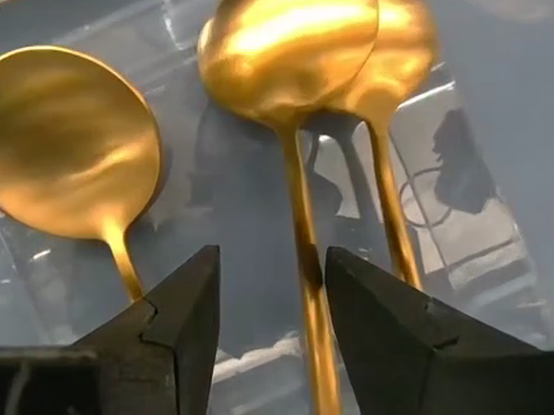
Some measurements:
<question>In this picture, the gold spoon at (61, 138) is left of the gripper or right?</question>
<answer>left</answer>
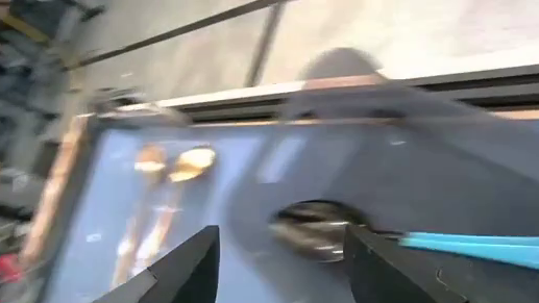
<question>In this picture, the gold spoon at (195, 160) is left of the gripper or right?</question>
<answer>left</answer>
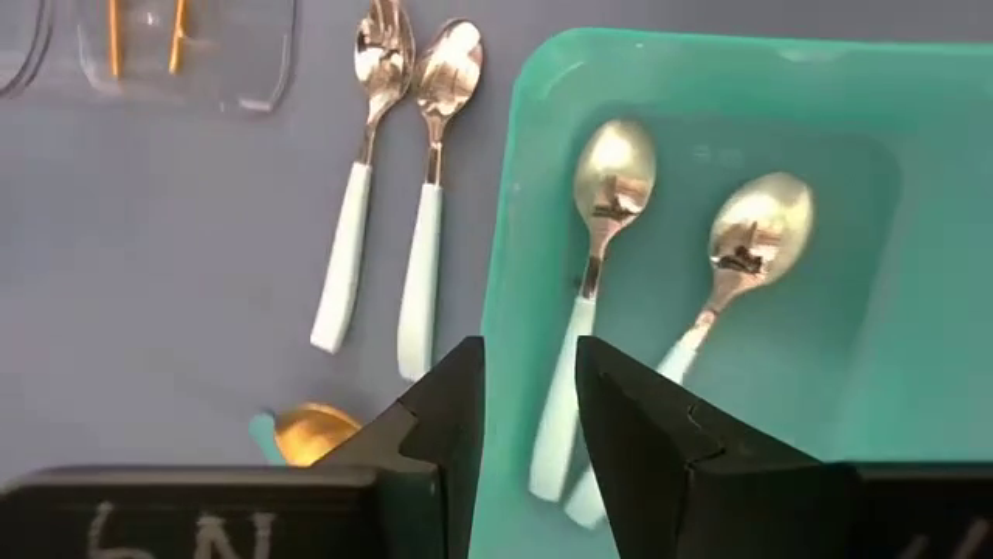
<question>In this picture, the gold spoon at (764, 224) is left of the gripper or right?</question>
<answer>right</answer>
